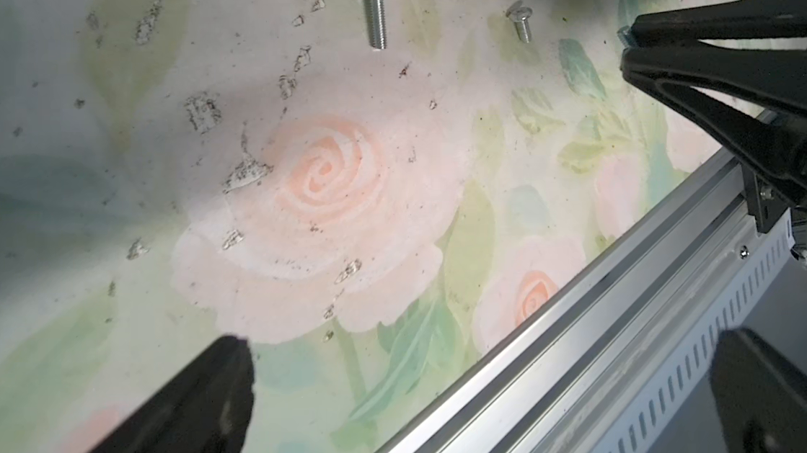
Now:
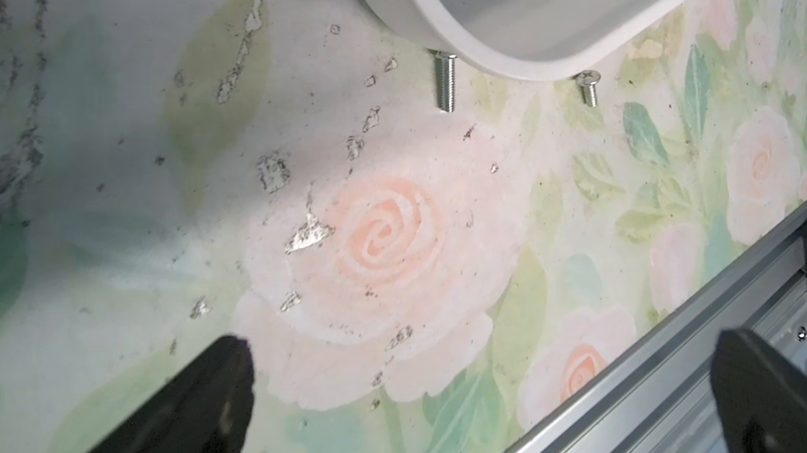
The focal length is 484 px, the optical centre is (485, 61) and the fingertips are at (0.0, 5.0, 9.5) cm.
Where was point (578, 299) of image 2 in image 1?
[526, 228]
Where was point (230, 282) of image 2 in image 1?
[167, 223]
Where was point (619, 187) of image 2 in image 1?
[559, 120]
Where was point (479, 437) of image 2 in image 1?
[437, 362]
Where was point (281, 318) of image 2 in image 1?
[224, 256]
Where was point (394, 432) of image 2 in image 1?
[350, 361]
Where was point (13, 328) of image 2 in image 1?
out of view
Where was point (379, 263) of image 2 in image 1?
[322, 199]
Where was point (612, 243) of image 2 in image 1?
[556, 174]
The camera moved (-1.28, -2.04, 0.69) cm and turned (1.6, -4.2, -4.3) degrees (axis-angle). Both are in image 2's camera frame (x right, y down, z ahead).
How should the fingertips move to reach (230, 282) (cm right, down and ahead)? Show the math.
Same point in image 1: (167, 223)
Lens distortion: small
With the camera's turn undone = (167, 223) rotated by (-1.6, 4.2, 4.3) degrees = (202, 208)
Shift in y = 208 − 282 = -74 px
Pixels from centre = 208 − 61 = 147 px
Depth = (focal length × move down − pixels from centre × move ahead) / shift = (484 × (-2.04) − 147 × 0.69) / (-74) = (-987.36 − 101.43) / (-74) = -1088.79 / (-74) = 14.7 cm
Right of the camera ≈ -7.7 cm
Down from the camera ≈ 6.3 cm
Offset = (right, down, depth) − fingertips = (-7.7, 6.3, 14.7) − (0.0, 5.0, 9.5) = (-7.7, 1.3, 5.2) cm
Between the fingers? no
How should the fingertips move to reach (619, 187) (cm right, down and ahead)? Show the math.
Same point in image 1: (559, 120)
Lens distortion: small, but non-square pixels can throw off triangulation
Depth by eye ≈ 25.3 cm
Right of the camera ≈ 7.0 cm
Down from the camera ≈ 6.2 cm
Offset = (right, down, depth) − fingertips = (7.0, 6.2, 25.3) − (0.0, 5.0, 9.5) = (7.0, 1.2, 15.8) cm
Between the fingers? no
